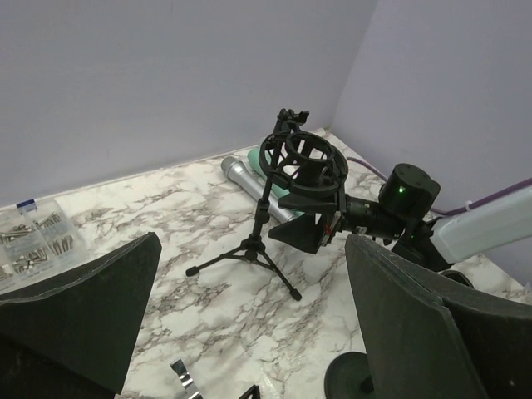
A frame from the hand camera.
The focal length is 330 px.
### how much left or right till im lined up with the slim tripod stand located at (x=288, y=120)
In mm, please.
Right by 31 mm.

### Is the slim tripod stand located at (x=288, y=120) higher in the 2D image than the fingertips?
Yes.

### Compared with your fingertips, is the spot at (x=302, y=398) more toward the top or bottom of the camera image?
Bottom.

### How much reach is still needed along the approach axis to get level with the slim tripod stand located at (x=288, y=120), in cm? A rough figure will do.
24 cm.

